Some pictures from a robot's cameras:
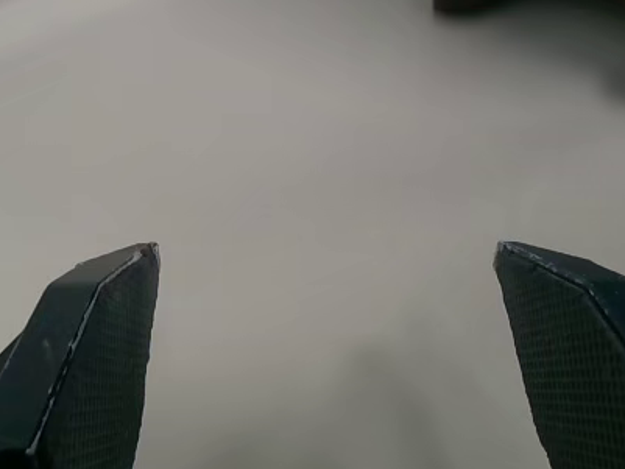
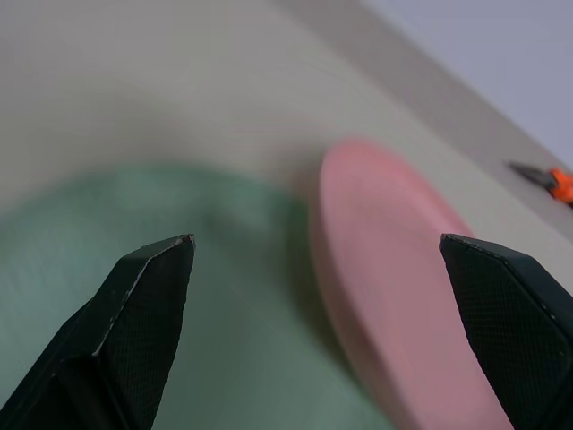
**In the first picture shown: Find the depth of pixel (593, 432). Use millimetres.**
76

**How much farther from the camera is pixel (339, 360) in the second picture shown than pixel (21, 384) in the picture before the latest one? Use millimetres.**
96

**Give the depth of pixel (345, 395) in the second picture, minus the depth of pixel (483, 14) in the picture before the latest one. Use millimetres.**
-97

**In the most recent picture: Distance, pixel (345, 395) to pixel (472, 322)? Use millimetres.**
85

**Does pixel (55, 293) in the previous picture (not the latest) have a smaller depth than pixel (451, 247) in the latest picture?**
Yes.

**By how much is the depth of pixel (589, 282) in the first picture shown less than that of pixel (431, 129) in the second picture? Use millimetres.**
294

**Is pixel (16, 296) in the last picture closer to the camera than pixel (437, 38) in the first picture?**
Yes.

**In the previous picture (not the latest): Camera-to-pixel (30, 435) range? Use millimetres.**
57

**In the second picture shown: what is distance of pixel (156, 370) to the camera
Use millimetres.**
73

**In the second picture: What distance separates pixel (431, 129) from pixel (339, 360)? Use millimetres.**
296

